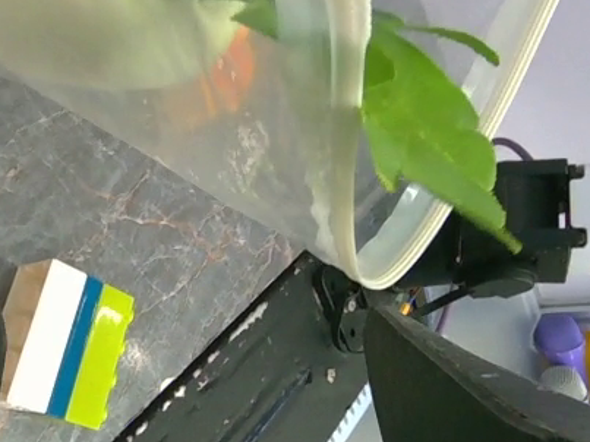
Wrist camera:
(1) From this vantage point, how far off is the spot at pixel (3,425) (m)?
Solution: Maybe 0.261 meters.
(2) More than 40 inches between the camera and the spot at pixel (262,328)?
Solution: no
